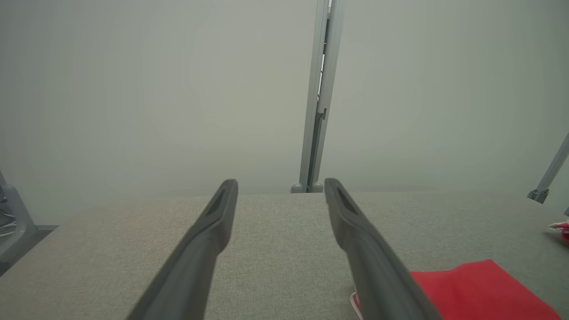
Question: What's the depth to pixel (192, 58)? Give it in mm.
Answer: 587 millimetres

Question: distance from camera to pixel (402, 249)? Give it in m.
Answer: 0.321 metres

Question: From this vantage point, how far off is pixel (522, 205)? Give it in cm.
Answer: 49.1 centimetres

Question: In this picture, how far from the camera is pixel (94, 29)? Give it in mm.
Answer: 534 millimetres

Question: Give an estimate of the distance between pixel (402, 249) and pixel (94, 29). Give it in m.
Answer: 0.850 metres

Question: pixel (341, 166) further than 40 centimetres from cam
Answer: Yes

